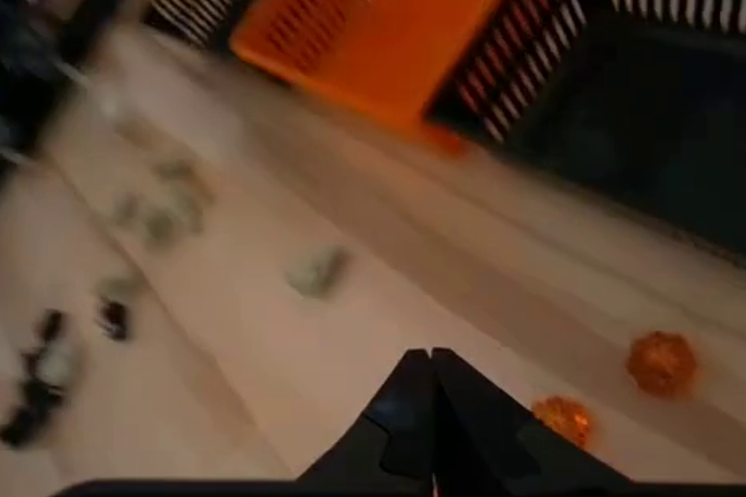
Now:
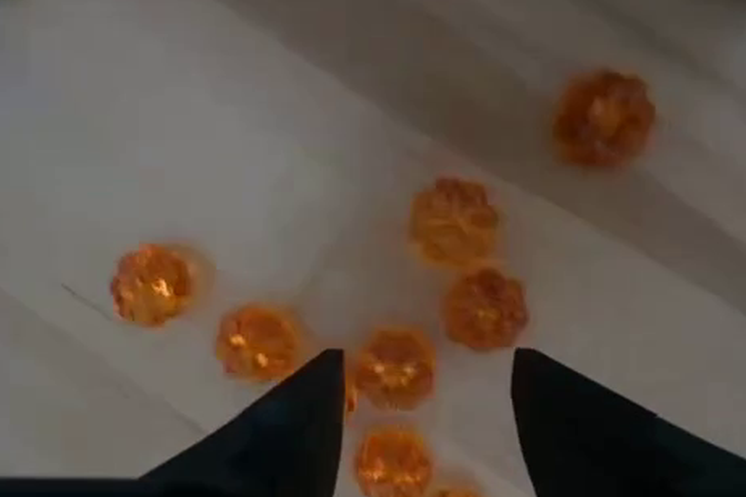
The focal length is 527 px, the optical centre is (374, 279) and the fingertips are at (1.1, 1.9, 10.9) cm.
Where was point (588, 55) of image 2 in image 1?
[642, 322]
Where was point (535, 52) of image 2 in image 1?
[606, 321]
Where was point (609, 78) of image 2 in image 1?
[658, 336]
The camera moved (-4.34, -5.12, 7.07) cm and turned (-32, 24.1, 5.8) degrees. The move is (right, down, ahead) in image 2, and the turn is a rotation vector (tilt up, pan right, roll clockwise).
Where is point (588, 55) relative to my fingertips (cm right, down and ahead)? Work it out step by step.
Same point in image 1: (642, 322)
Lens distortion: small
With the camera's turn undone = (642, 322) rotated by (32, -24.1, -5.8) degrees = (399, -2)
Disparity in x = 399 - 588 = -189 px
Pixels from centre = 399 - 374 = 25 px
Depth = (focal length * move right - pixels from centre * move ahead) / disparity = (527 * (-4.34) - 25 * 7.07) / (-189) = (-2287.18 - 176.75) / (-189) = -2463.93 / (-189) = 13.0 cm
Right of the camera = (x - centre x) * depth / focal length = (588 - 374) * 13.0 / 527 = 5.3 cm
Down from the camera = (y - centre y) * depth / focal length = (55 - 279) * 13.0 / 527 = -5.5 cm
From the fingertips = (right, down, depth) - fingertips = (5.3, -5.5, 13.0) - (1.1, 1.9, 10.9) = (4.2, -7.4, 2.1) cm
Is that point where the fingertips would close? no
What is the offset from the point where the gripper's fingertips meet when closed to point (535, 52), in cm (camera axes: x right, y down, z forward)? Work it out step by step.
Same point in image 1: (606, 321)
Lens distortion: small
With the camera's turn undone = (606, 321) rotated by (32, -24.1, -5.8) degrees = (366, -2)
Disparity in x = 366 - 535 = -169 px
Pixels from centre = 366 - 374 = -8 px
Depth = (focal length * move right - pixels from centre * move ahead) / disparity = (527 * (-4.34) - (-8) * 7.07) / (-169) = (-2287.18 - (-56.56)) / (-169) = -2230.62 / (-169) = 13.2 cm
Right of the camera = (x - centre x) * depth / focal length = (535 - 374) * 13.2 / 527 = 4.0 cm
Down from the camera = (y - centre y) * depth / focal length = (52 - 279) * 13.2 / 527 = -5.7 cm
From the fingertips = (right, down, depth) - fingertips = (4.0, -5.7, 13.2) - (1.1, 1.9, 10.9) = (2.9, -7.6, 2.3) cm
Is that point where the fingertips would close? no
